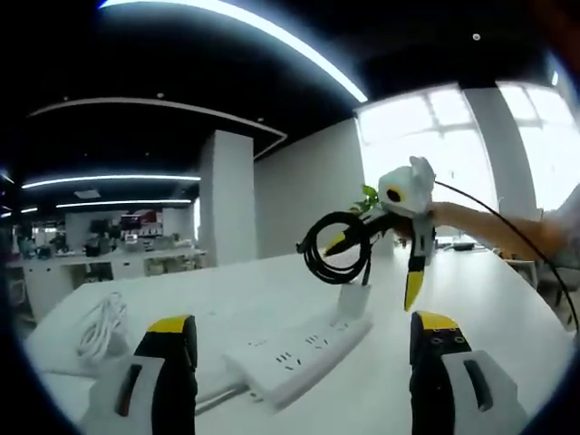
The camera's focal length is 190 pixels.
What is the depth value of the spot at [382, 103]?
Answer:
I'd estimate 2082 mm.
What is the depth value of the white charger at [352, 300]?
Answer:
I'd estimate 250 mm.
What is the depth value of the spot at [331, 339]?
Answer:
I'd estimate 196 mm.
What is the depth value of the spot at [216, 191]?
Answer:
I'd estimate 2619 mm.
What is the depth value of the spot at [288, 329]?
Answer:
I'd estimate 215 mm.
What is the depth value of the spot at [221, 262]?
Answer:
I'd estimate 2643 mm.
